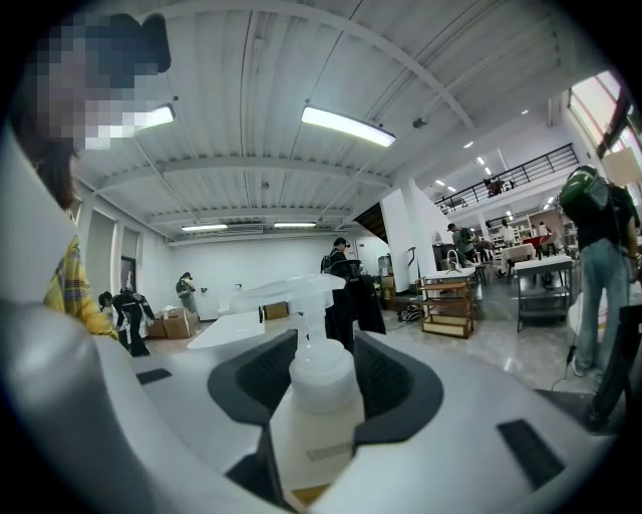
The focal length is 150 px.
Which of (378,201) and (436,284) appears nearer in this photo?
(436,284)

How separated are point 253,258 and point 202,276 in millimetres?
1859

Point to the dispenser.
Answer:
(311, 401)

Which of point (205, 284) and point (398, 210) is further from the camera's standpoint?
point (205, 284)

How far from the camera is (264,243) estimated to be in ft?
16.574

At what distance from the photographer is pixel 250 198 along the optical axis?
10.083ft

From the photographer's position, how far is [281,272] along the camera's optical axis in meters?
5.148

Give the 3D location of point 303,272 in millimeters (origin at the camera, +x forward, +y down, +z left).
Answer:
(5402, 531, 760)

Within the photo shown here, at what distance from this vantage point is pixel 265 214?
11.970 ft

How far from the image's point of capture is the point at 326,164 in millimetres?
2437

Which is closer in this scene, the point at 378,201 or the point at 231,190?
the point at 231,190

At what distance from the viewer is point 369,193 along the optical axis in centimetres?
352.5

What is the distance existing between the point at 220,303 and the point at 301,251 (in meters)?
3.338

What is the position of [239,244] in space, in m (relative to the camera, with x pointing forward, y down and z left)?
(4.746, -0.456, 2.899)

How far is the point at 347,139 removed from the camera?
6.242ft

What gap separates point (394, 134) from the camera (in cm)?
179.8

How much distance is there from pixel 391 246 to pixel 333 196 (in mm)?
1882

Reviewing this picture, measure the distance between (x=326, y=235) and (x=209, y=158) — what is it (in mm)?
4428
